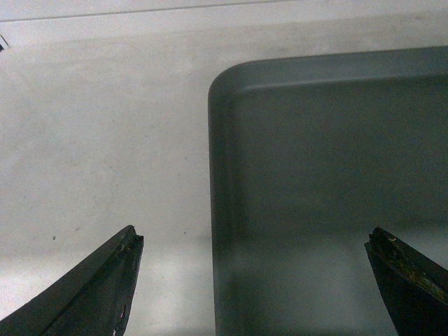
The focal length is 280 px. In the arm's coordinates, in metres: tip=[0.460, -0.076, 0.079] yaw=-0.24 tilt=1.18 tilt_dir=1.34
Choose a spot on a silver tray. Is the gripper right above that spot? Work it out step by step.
Silver tray: at (329, 175)
Spot straight below the gripper: (252, 261)
Gap right in the image ≈ 0.044 m
Gap up in the image ≈ 0.046 m
Image right, in the arm's axes = (cos(yaw), sin(yaw)) = (cos(-0.24), sin(-0.24)) = (0.971, -0.238)
Image up, in the arm's axes = (-sin(yaw), cos(yaw)) = (0.238, 0.971)
Move = gap right × image right + gap up × image up = 0.044 × (0.971, -0.238) + 0.046 × (0.238, 0.971) = (0.054, 0.034) m
New position = tip + move = (0.460, -0.076) + (0.054, 0.034) = (0.514, -0.042) m
Distance to move = √(0.054² + 0.034²) = 0.064 m
Lined up (within 0.02 m)? 0.064 ≥ 0.02, so no
